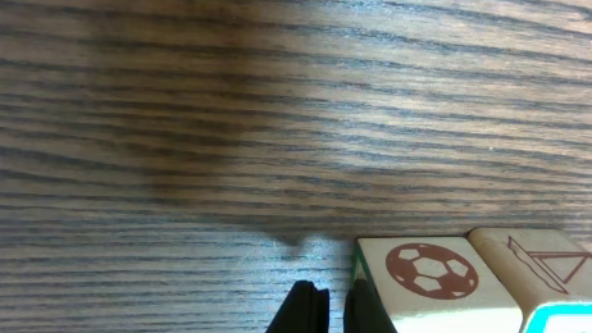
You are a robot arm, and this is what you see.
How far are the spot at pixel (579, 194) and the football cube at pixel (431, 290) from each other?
0.057 metres
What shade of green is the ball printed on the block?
It's reddish-brown, not green.
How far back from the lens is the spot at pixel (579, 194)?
0.109 metres
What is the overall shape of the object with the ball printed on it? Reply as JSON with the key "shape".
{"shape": "cube"}
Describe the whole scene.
Two pale blocks sit side by side at the lower right on a brown wood-grain surface, one printed with a soccer ball and the other with a line drawing. The black tips of a gripper reach in from the bottom edge, and most of the surface is otherwise empty.
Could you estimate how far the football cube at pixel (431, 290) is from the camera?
0.087 metres
